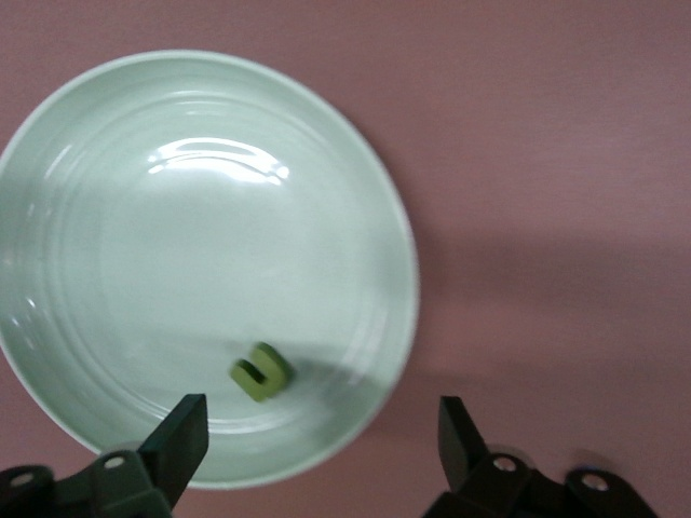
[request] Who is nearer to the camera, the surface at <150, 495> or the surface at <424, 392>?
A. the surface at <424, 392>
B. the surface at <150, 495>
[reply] B. the surface at <150, 495>
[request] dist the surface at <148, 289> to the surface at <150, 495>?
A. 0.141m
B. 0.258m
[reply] A. 0.141m
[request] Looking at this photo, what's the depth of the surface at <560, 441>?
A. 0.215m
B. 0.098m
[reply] A. 0.215m
